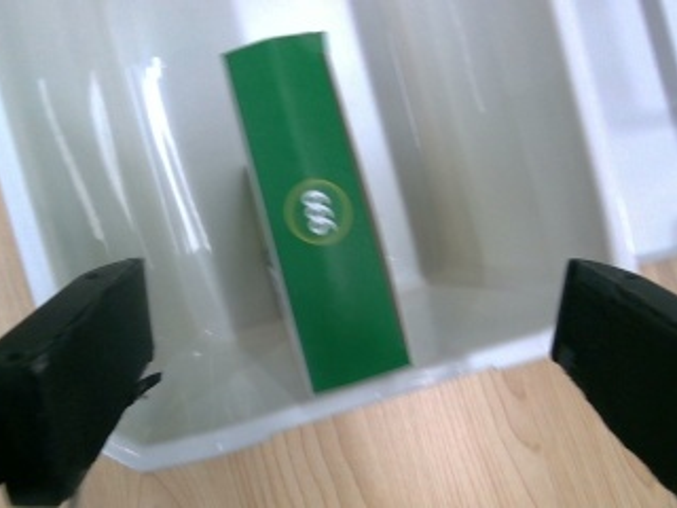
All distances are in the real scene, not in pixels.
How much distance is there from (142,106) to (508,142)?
21.0 centimetres

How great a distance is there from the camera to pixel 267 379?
168 millimetres

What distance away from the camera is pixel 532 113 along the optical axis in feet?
0.891

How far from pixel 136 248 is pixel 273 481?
155 millimetres

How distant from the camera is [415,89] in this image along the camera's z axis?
26.8cm

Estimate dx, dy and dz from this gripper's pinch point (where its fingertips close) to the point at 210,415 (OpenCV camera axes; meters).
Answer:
(-0.044, 0.044, 0.034)

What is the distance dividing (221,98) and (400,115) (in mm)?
103

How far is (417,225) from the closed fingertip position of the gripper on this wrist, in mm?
165

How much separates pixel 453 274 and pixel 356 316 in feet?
0.513

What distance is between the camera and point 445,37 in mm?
270

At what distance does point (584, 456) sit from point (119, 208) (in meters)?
0.311

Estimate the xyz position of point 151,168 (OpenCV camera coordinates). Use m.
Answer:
(-0.104, -0.047, 0.249)

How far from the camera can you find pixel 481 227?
0.896 feet

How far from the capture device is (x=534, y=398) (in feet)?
0.926

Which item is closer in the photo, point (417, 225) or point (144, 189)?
point (144, 189)

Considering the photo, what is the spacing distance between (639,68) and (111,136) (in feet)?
0.948

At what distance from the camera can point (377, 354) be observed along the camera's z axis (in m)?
0.129

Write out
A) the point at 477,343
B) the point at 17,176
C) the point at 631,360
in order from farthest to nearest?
the point at 477,343 > the point at 17,176 > the point at 631,360

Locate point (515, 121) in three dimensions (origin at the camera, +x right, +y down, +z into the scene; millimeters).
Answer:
(103, -77, 274)

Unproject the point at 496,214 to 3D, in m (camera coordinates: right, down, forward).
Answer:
(0.091, -0.023, 0.272)

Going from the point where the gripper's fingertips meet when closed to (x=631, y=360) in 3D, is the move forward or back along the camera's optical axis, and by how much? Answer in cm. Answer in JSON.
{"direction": "back", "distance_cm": 3.7}

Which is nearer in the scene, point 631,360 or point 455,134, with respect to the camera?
point 631,360

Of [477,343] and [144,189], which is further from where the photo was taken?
[144,189]

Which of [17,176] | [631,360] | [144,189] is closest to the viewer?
[631,360]

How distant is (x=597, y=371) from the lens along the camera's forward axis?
0.276 ft

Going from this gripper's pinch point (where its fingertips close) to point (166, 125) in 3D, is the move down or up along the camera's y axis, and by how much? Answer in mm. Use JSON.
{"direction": "up", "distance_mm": 80}

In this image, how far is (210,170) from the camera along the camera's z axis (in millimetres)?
254
